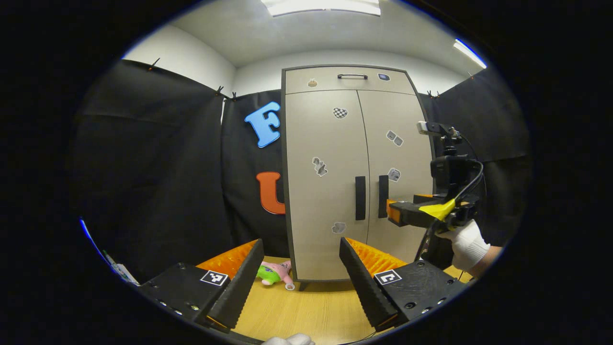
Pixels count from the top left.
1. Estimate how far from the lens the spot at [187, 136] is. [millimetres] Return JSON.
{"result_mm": 660}
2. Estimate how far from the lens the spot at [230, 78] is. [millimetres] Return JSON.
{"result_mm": 1307}
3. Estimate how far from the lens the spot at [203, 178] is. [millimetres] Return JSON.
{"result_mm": 754}
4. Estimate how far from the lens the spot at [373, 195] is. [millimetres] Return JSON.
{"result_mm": 443}
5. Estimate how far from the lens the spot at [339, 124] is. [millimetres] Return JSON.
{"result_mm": 452}
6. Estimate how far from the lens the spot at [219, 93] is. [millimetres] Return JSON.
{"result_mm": 846}
